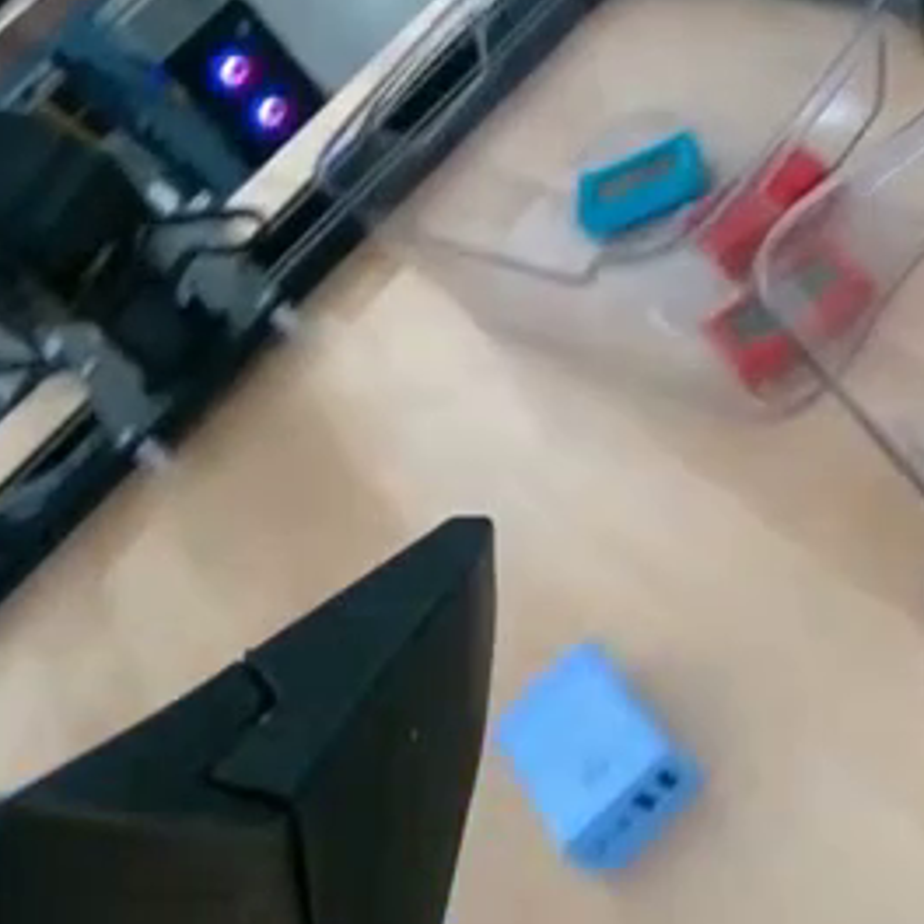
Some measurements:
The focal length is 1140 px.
1. If the two objects switched spots, which would shift left in the camera's view, the blue plug-shaped block located at (607, 775) or the red plug block located at (792, 173)?
A: the blue plug-shaped block
B: the red plug block
B
2. Drag the blue plug-shaped block located at (607, 775) horizontally toward the nearest side edge of the frame. Which of its sides is at the back, right or left?
A: right
B: left
B
3. Sliding the red plug block located at (792, 173) straight sideways out of the frame, which way is the shorter trip, right or left?
A: right
B: left
A
